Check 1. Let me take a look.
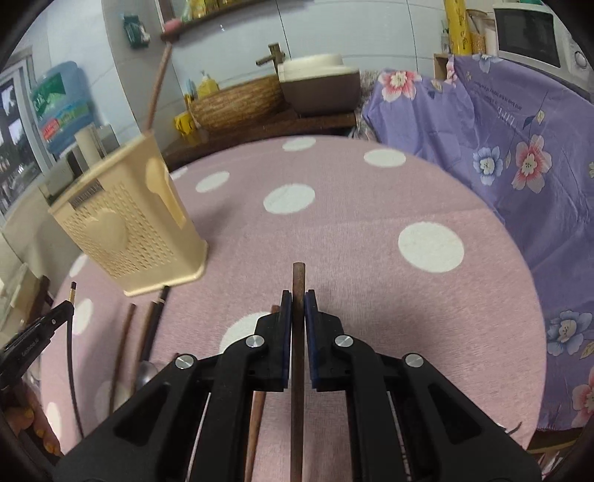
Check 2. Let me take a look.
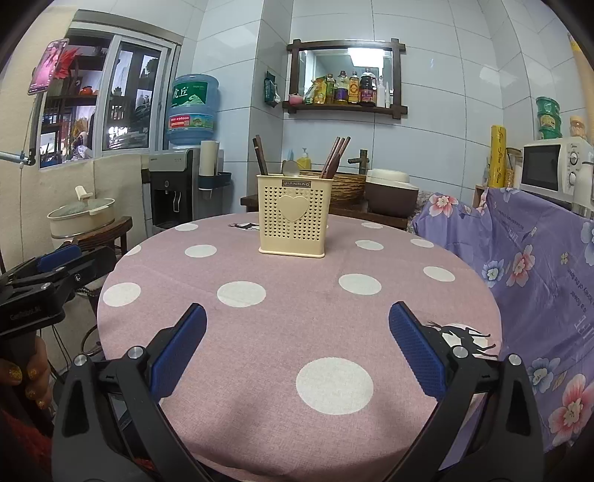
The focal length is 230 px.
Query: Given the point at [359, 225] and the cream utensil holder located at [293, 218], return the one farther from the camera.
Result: the point at [359, 225]
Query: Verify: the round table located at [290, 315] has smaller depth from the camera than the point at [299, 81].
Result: yep
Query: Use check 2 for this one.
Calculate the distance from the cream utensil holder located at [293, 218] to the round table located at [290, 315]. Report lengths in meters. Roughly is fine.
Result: about 0.21 meters
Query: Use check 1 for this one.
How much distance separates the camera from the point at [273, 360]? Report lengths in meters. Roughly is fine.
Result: about 0.07 meters
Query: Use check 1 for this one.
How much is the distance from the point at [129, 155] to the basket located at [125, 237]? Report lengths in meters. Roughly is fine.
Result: about 0.09 meters
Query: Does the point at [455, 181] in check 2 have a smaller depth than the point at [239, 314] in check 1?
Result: nope
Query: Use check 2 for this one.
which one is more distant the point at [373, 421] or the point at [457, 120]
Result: the point at [457, 120]
